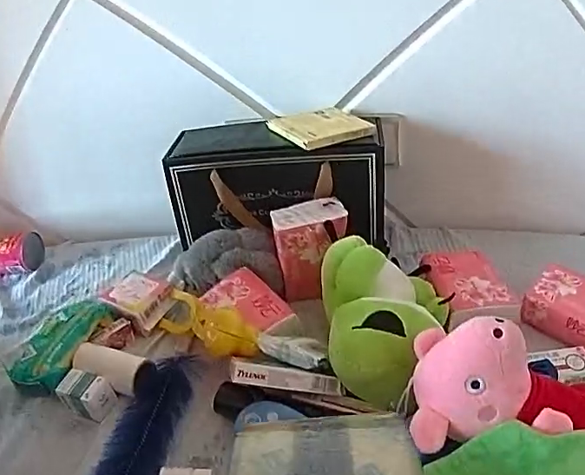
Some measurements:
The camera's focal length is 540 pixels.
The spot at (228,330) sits 21 in from the camera.
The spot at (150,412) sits 21 in from the camera.
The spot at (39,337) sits 25 in from the camera.
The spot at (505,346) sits 15 in from the camera.
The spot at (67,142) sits 32 in from the camera.
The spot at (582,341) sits 22 in from the camera.
